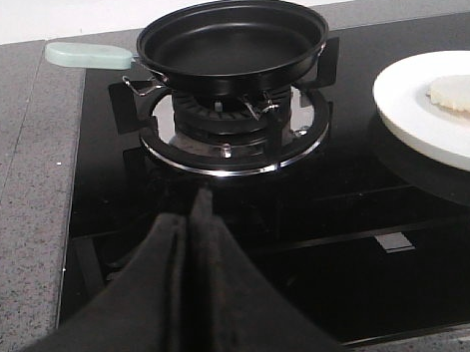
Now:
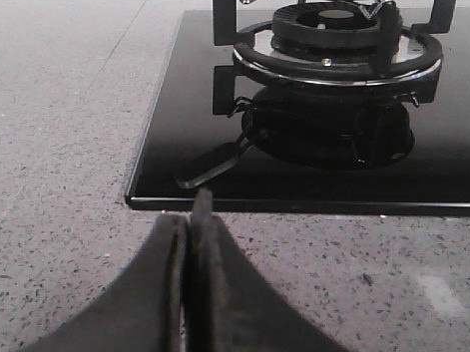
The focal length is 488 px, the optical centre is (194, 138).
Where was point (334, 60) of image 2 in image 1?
[233, 143]
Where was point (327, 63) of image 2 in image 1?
[227, 151]
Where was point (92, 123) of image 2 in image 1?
[7, 267]
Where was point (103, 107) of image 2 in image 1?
[16, 238]
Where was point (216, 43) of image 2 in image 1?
[120, 132]
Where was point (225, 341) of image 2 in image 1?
on the gripper
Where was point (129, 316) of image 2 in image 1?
on the gripper
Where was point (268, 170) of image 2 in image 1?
hidden
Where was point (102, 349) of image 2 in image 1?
on the gripper
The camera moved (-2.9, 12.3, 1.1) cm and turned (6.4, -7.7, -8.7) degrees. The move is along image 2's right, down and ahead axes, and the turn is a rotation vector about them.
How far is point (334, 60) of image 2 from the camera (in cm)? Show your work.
Same point in image 1: (233, 143)
Lens distortion: small
Corrected for the turn = (233, 143) rotated by (-6.4, 7.7, 8.7) degrees = (295, 209)
Shift in y = 209 - 60 = 149 px
Pixels from centre = 209 - 138 = 71 px
Depth = (focal length * move down - pixels from centre * move ahead) / shift = (488 * 12.3 - 71 * 1.1) / 149 = (6002.4 - 78.1) / 149 = 5924.3 / 149 = 39.8 cm
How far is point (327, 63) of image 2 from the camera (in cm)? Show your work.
Same point in image 1: (227, 151)
Lens distortion: small
Corrected for the turn = (227, 151) rotated by (-6.4, 7.7, 8.7) degrees = (288, 217)
Shift in y = 217 - 63 = 154 px
Pixels from centre = 217 - 138 = 79 px
Depth = (focal length * move down - pixels from centre * move ahead) / shift = (488 * 12.3 - 79 * 1.1) / 154 = (6002.4 - 86.9) / 154 = 5915.5 / 154 = 38.4 cm
